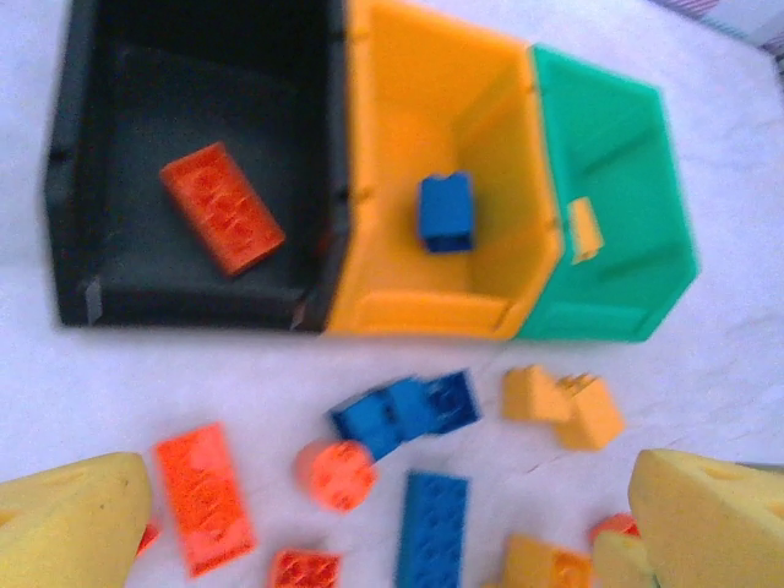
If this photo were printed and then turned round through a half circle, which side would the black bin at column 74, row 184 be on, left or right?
right

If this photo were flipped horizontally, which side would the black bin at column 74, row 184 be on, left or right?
right

